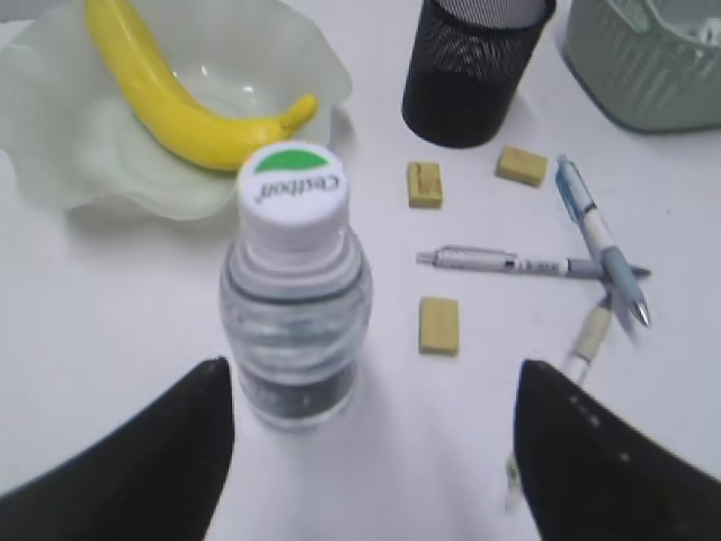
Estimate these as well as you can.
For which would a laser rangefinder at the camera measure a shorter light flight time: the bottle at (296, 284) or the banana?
the bottle
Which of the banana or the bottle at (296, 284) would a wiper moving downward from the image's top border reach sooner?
the banana
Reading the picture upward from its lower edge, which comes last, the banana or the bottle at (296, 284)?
the banana
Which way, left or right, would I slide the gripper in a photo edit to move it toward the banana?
left
